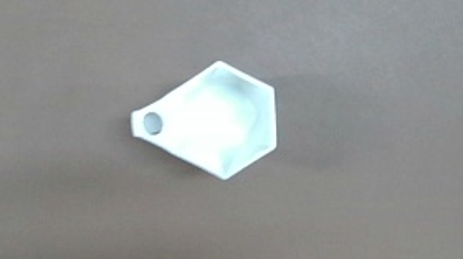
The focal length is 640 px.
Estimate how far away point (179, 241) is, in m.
0.585
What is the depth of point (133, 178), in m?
0.578
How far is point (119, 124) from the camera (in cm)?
57.2
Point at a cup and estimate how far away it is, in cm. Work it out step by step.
Position in the image: (215, 121)
Edges: (167, 93), (275, 146)
Apparent size = sqrt((275 - 167)^2 + (146 - 93)^2) = 120 px
Actual size ≈ 9.4 cm
Depth = focal length * actual size / apparent size = 640 * 9.4 / 120 = 50.1 cm
